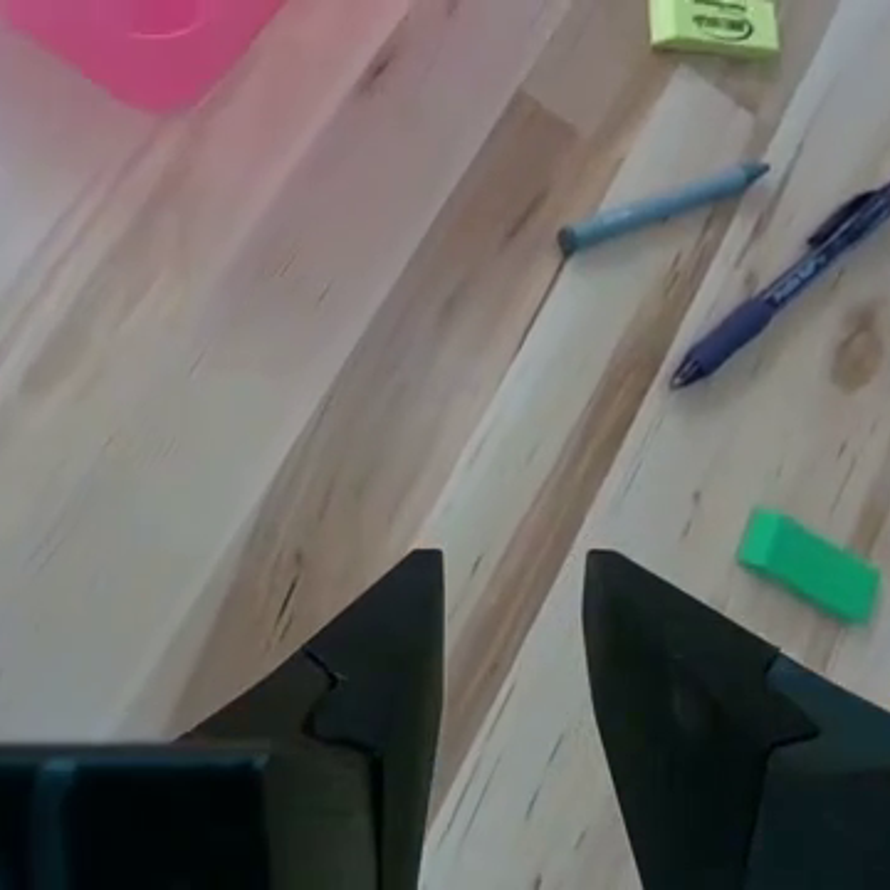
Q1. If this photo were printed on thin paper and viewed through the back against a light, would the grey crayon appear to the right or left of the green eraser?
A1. right

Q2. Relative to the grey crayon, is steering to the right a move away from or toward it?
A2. toward

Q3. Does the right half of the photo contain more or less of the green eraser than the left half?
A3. more

